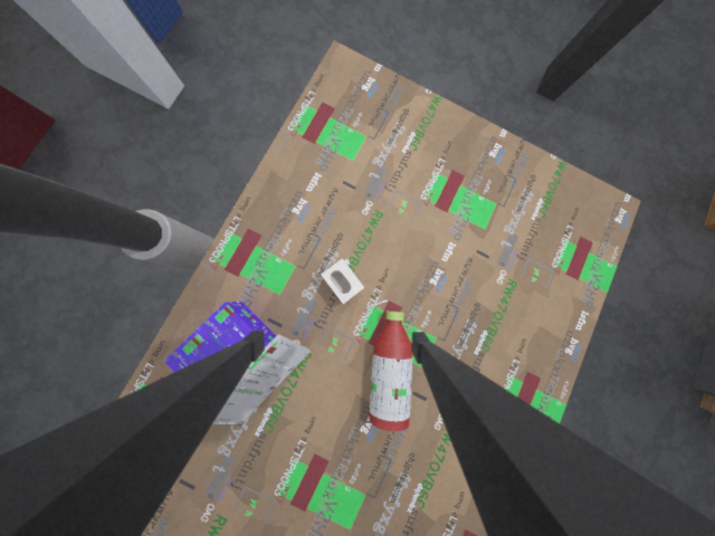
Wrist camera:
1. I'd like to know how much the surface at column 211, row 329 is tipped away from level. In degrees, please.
0
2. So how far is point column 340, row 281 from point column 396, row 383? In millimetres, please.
191
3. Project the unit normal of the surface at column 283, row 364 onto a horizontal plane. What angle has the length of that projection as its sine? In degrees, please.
56
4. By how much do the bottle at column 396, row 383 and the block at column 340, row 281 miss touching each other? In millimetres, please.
58
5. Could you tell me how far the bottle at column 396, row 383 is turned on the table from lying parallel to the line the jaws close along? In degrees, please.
86
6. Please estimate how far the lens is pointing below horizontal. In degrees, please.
82
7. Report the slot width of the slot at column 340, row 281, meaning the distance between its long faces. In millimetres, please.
22
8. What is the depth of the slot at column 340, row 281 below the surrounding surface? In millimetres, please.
42
